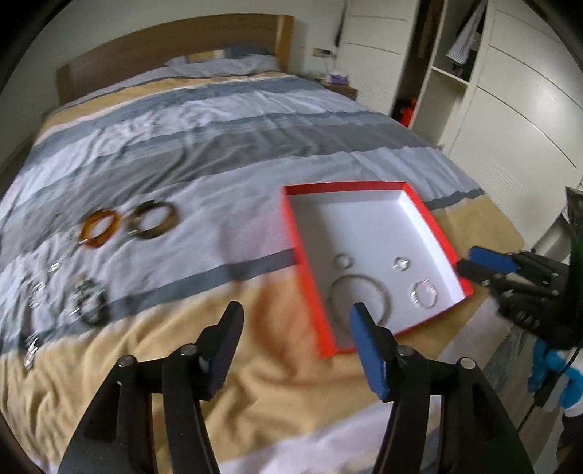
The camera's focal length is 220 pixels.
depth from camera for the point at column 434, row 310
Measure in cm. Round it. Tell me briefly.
In this image, the depth of the point at column 434, row 310 is roughly 24 centimeters.
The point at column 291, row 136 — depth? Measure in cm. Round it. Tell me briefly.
The point at column 291, row 136 sits 45 centimeters from the camera.
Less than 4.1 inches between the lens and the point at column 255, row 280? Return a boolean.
False
